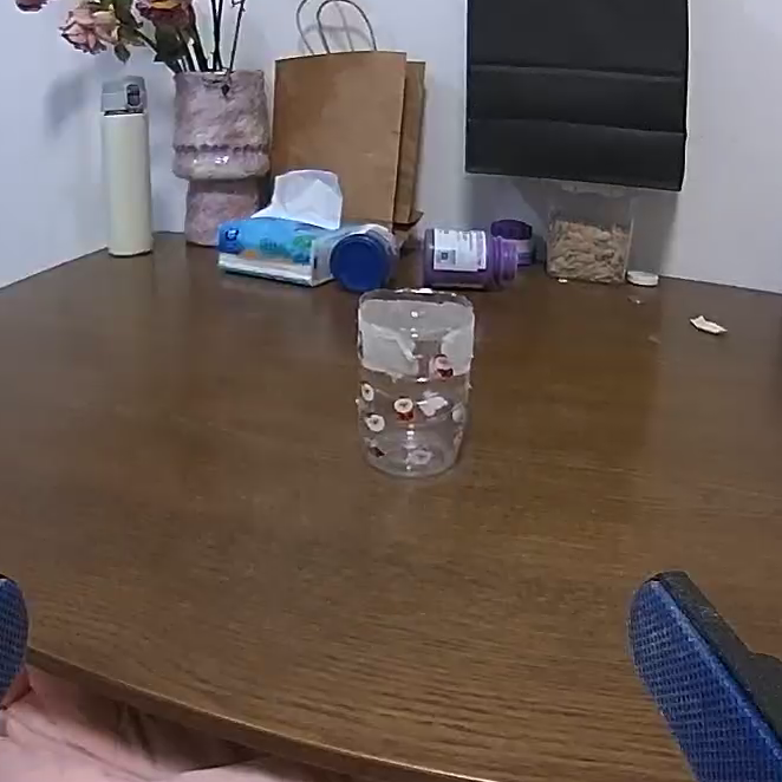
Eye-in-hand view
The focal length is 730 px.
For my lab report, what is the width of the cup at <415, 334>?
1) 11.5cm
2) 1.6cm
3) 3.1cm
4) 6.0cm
4)
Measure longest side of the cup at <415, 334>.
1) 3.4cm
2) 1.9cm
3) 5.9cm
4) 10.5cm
4)
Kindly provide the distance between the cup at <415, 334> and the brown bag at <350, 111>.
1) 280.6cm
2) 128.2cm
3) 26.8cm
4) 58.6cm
4)
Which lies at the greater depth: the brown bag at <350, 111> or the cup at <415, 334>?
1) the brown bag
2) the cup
1)
